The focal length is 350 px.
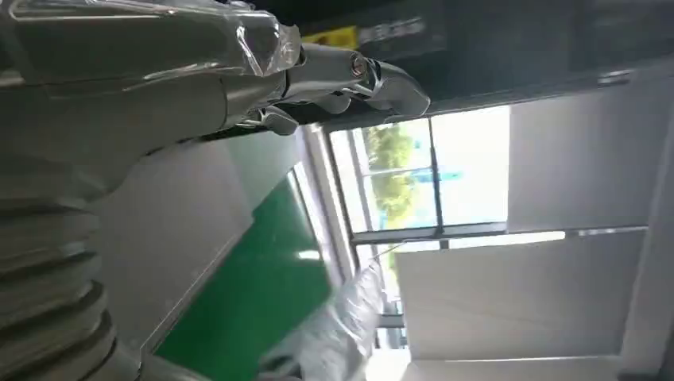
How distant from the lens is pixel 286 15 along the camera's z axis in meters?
0.38
